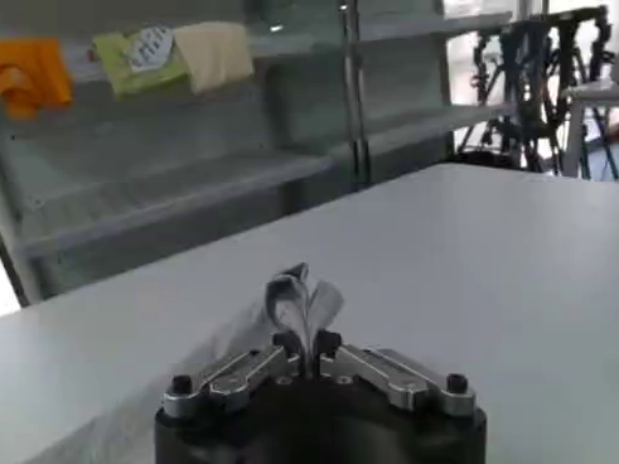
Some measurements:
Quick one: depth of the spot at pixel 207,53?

1.05 metres

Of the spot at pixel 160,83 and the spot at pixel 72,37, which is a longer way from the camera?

the spot at pixel 72,37

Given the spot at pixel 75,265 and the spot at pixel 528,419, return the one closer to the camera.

the spot at pixel 528,419

